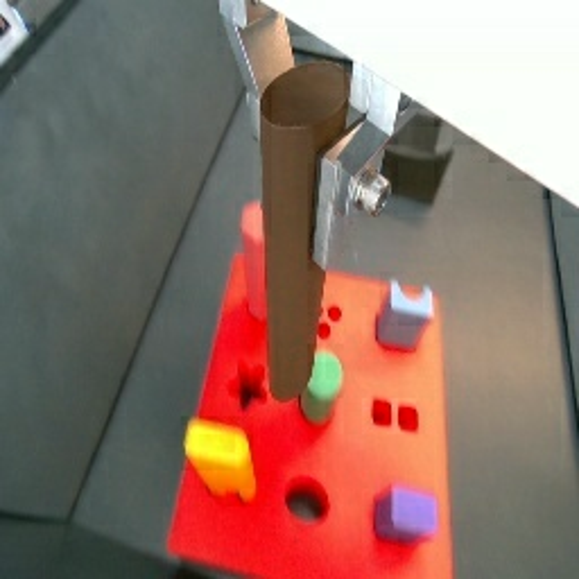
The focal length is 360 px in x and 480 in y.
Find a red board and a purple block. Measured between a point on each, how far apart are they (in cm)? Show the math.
Red board: at (387, 426), depth ≈ 33.0 cm
Purple block: at (403, 516), depth ≈ 25.2 cm
Gap across the image ≈ 2.9 cm
Depth gap = 33.0 - 25.2 = 7.8 cm
Total distance = √(gap across the image² + depth gap²) = √(2.9² + 7.8²) = 8.3 cm
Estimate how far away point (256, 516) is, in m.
0.296
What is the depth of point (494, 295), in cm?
44.9
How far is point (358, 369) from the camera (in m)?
0.351
